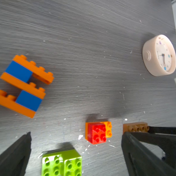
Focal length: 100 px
(1) In the wrist image, what vertical offset does the clock at 160,54 have from the end effector's pointing axis (centimeters)? Answer in a sentence.
Solution: The gripper-frame vertical offset from the gripper line to the clock at 160,54 comes out to 2.6 cm up.
(2) After a 60 cm push forward along its pointing axis, is the end effector still shy of the clock at 160,54? Yes or no?
Solution: no
(3) How far laterally do the gripper fingers have to travel to be aligned with the clock at 160,54 (centimeters)? Answer in a sentence.
Solution: In the left-right direction, the clock at 160,54 is displaced from the claw by 28.5 cm right.
